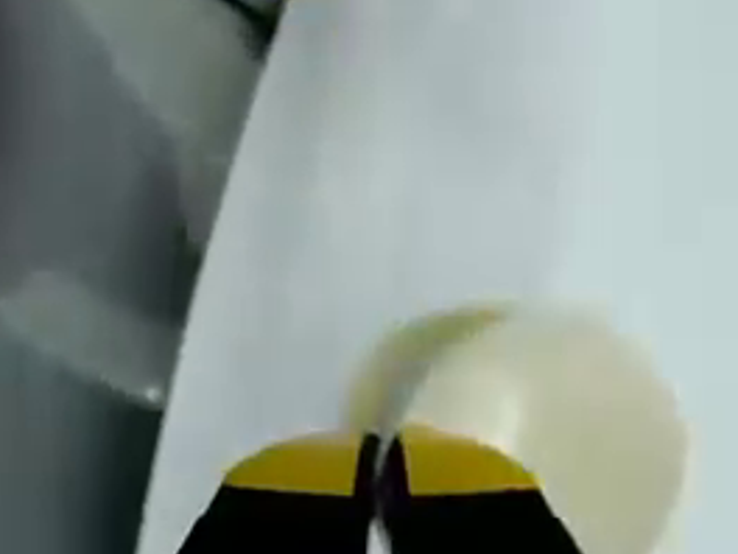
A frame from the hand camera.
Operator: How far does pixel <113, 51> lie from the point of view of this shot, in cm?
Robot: 21.8 cm
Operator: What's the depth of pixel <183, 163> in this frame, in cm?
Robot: 26.6 cm
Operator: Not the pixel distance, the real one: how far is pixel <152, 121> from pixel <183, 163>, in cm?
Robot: 2.7 cm
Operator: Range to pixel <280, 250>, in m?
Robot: 0.251 m
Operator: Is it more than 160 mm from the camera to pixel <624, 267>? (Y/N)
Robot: Y
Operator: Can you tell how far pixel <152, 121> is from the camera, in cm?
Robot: 24.6 cm
